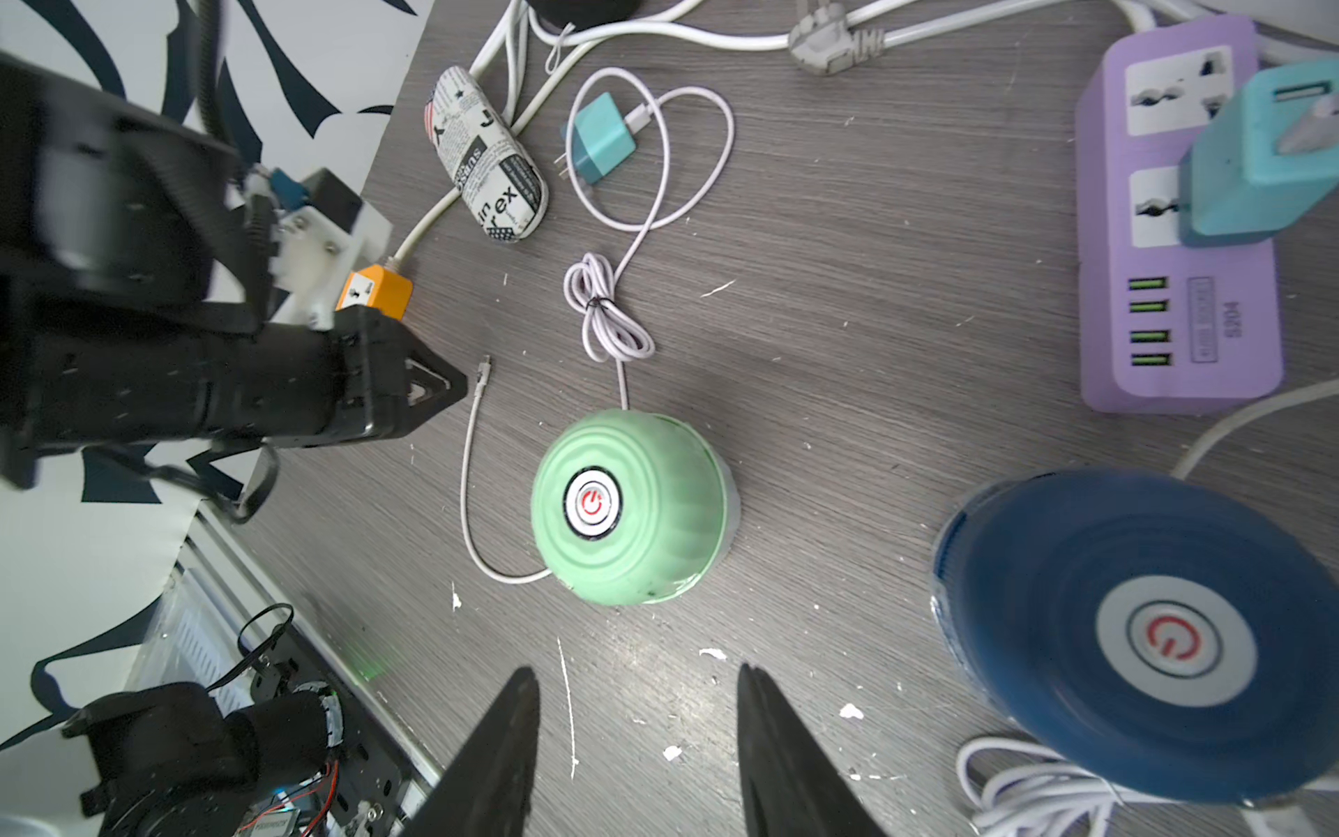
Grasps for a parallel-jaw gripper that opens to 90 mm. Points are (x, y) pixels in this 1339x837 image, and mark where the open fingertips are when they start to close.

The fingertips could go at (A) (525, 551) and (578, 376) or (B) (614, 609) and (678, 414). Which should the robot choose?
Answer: B

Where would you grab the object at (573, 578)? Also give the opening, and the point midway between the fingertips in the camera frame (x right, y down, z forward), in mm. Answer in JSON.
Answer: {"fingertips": [[630, 611], [640, 405]], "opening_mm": 90, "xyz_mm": [-5, 37, 223]}

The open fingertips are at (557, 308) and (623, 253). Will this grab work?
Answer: Yes

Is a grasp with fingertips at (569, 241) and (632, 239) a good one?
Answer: No

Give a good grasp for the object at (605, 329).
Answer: [[561, 340], [643, 264]]

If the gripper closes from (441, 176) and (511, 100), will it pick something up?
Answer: Yes

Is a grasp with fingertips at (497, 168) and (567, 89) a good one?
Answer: No

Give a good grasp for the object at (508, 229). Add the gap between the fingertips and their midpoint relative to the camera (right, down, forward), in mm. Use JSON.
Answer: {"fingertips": [[458, 201], [524, 126]], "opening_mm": 81, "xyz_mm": [-130, -203, 395]}

